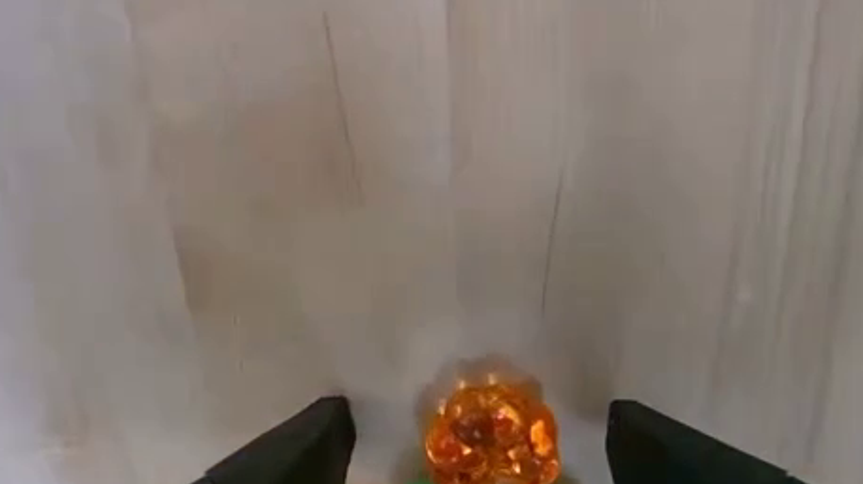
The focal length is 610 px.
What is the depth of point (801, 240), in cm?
10.0
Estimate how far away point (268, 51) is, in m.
0.084
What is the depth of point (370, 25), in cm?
8.4
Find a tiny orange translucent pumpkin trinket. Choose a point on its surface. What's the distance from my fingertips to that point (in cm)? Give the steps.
Where the fingertips would meet: at (486, 431), depth ≈ 11.0 cm
Tiny orange translucent pumpkin trinket: at (490, 434), depth ≈ 10.4 cm
Forward = object depth − fingertip depth = 10.4 − 11.0 = -0.6 cm
Right of the fingertips ≈ 0.0 cm
Down from the fingertips ≈ -0.1 cm
Straight-line distance = √(forward² + right² + down²) = √((-0.6)² + 0.0² + (-0.1)²) = 0.6 cm
